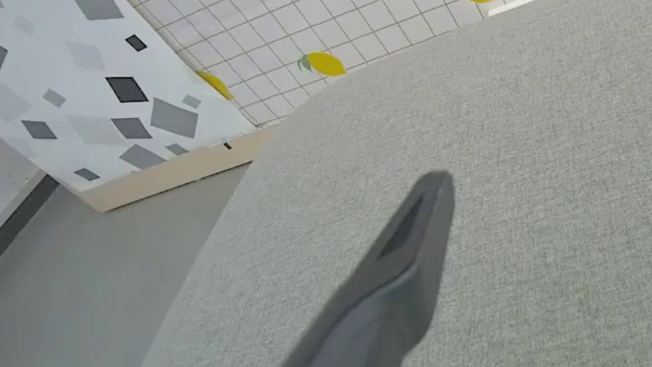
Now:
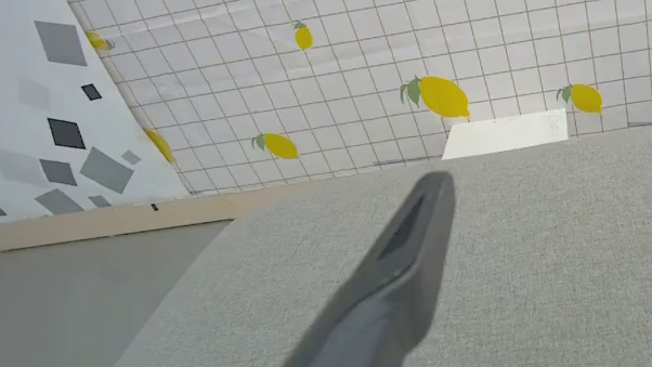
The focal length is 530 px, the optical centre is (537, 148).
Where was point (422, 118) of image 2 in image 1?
[457, 8]
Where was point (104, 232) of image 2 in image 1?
[190, 177]
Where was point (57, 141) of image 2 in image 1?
[121, 98]
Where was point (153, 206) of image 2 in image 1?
[225, 145]
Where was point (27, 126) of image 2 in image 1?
[90, 89]
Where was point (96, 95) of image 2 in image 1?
[142, 45]
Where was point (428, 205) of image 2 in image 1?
on the gripper
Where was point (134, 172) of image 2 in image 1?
[199, 115]
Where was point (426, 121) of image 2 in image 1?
[461, 11]
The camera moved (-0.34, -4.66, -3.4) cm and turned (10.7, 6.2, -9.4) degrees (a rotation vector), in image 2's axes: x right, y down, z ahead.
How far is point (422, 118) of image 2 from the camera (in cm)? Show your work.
Match in image 1: (457, 8)
Lens distortion: small
Without the rotation = (457, 8) rotated by (-10.7, -6.2, 9.4) degrees = (417, 92)
Parallax in y = 92 - 118 = -26 px
Pixels from centre = 92 - 148 = -56 px
Depth = (focal length * move down - pixels from centre * move ahead) / parallax = (530 * (-4.66) - (-56) * (-3.4)) / (-26) = (-2469.8 - 190.4) / (-26) = -2660.2 / (-26) = 102.3 cm
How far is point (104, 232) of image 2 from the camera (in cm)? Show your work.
Match in image 1: (190, 177)
Lens distortion: too large to triangulate
Estimated depth ~ 116.6 cm
